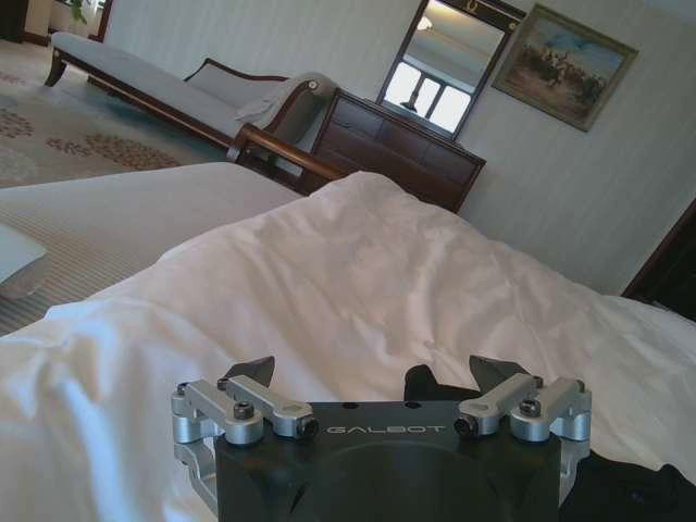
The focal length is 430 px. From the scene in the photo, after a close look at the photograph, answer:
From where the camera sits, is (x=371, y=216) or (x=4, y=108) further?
(x=4, y=108)

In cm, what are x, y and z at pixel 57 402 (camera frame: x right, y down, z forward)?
(-14.4, 6.7, 20.8)

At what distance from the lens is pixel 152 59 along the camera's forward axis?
11.406 feet

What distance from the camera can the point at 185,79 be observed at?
11.443ft

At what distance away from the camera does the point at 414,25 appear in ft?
10.184

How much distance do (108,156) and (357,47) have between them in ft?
6.423

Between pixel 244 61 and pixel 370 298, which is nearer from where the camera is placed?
pixel 370 298

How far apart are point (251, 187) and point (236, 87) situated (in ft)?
7.513

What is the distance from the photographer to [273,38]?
3.302m

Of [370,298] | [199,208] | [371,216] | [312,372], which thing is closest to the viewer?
[312,372]

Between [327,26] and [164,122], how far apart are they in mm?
1488

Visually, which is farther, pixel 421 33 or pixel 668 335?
pixel 421 33

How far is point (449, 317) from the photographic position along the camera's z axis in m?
0.620

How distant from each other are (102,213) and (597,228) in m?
3.468

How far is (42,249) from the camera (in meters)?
0.511

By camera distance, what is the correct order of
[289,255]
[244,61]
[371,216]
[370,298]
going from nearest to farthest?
[289,255] → [370,298] → [371,216] → [244,61]

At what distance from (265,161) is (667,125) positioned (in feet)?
9.761

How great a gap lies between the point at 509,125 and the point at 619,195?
38.81 inches

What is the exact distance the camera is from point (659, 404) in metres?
0.681

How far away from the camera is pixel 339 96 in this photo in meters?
2.904

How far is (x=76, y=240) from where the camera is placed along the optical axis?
68.9 centimetres

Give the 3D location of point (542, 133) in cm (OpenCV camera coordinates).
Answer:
(143.1, -100.2, 319.9)

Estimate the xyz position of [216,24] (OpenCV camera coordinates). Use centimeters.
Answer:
(-104.7, -189.9, 333.3)
